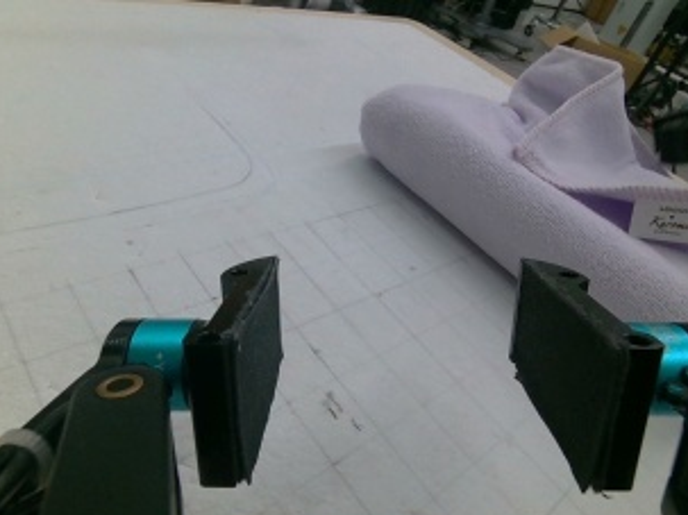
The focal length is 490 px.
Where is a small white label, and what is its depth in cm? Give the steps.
Position in the image: (668, 221)
Edges: (671, 242), (674, 204)
Apparent span = √((674 − 671)² + (242 − 204)²) = 38 px
Real span ≈ 1.6 cm
Depth = focal length × real span / apparent span = 490 × 1.6 / 38 = 20.6 cm
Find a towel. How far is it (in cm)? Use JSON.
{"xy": [534, 169], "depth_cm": 23.1}
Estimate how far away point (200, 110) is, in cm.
27.1
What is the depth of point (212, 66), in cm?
31.5
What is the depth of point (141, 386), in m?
0.066
